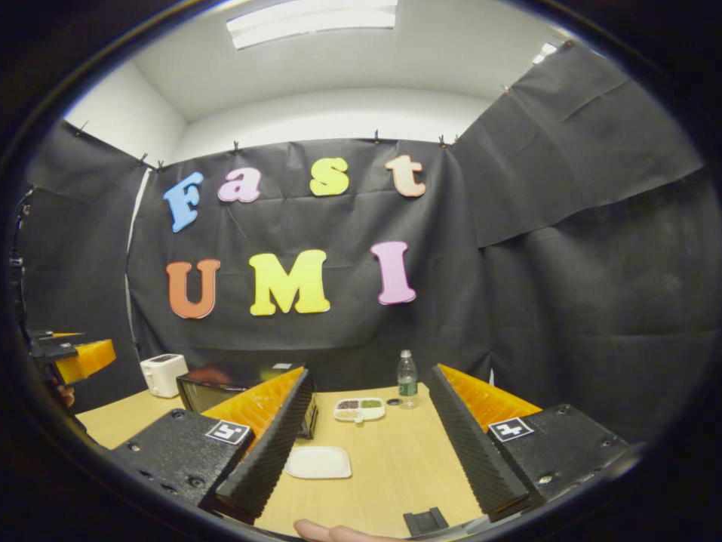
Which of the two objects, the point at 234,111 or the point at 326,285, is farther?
the point at 234,111

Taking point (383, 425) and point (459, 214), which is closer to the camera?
point (383, 425)

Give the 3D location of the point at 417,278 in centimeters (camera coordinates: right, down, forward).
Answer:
(25.1, 3.6, 106.3)

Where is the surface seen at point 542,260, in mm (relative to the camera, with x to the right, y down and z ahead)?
(622, -46, 668)

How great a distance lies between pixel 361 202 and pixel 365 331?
26.93 inches

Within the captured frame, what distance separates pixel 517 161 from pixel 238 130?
1672mm

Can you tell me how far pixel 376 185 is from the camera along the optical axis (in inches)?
46.14

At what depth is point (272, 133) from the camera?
1.261m

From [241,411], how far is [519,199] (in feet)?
3.377

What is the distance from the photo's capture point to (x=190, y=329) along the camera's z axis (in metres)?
0.929

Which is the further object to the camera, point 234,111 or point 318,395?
point 234,111

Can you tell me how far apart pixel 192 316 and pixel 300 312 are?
559 millimetres

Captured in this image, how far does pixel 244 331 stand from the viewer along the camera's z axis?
3.182 feet

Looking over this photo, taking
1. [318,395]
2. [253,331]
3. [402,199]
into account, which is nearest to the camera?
[318,395]

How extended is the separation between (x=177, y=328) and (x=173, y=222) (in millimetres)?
626

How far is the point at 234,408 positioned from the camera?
0.283 ft

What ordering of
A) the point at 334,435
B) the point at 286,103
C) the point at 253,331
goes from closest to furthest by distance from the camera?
the point at 334,435
the point at 253,331
the point at 286,103

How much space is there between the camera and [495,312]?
0.938 m

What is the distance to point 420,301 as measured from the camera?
105.0 cm

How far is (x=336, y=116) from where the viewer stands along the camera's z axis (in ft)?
4.448

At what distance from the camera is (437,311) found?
1034 millimetres

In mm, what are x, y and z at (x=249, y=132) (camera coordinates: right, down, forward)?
(-753, -1052, 1247)

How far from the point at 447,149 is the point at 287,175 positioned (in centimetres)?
95.1
